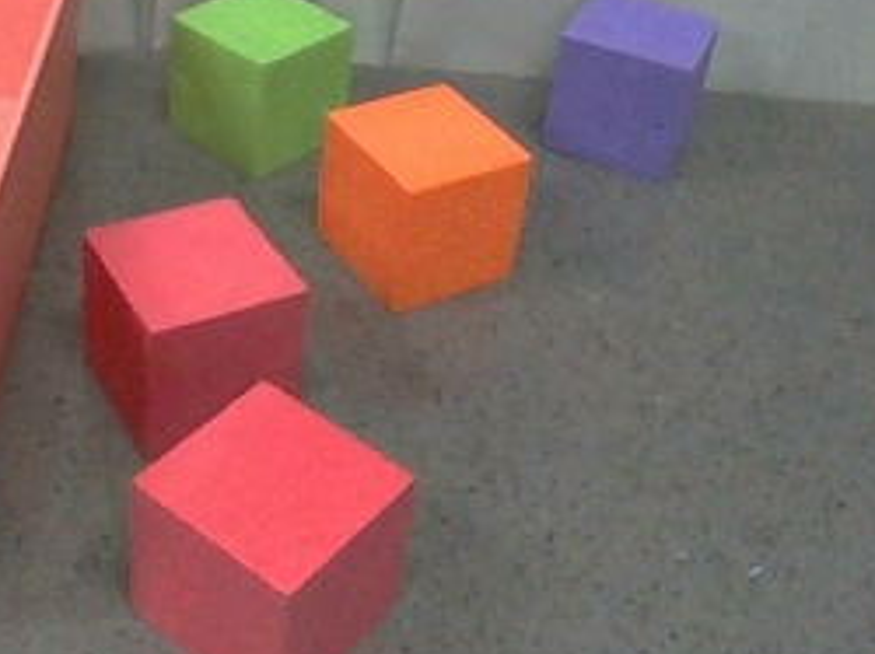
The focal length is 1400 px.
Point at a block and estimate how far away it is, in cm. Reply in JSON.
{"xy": [271, 519], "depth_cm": 39.0}
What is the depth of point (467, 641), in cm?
42.9
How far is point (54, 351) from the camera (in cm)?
53.1
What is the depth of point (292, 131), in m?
0.638
